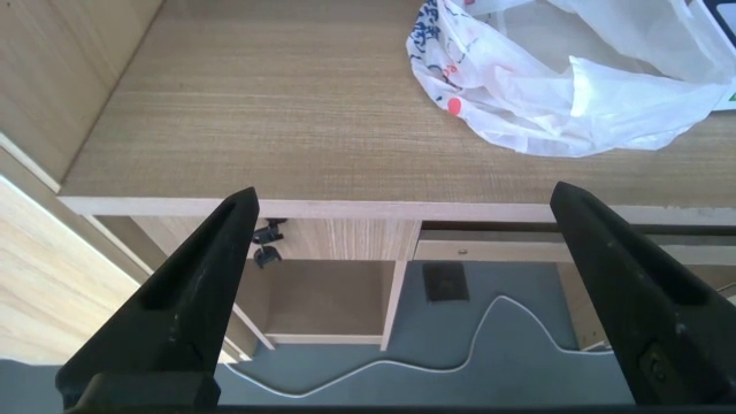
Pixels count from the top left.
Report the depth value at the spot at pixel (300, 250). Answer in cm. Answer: approximately 41.2 cm
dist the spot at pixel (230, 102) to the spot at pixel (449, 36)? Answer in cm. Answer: approximately 21.5 cm
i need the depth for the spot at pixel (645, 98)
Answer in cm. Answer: approximately 24.8 cm
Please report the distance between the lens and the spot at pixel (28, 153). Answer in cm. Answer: approximately 27.7 cm
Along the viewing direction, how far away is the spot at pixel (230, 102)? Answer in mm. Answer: approximately 360 mm
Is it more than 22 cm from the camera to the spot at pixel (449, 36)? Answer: yes
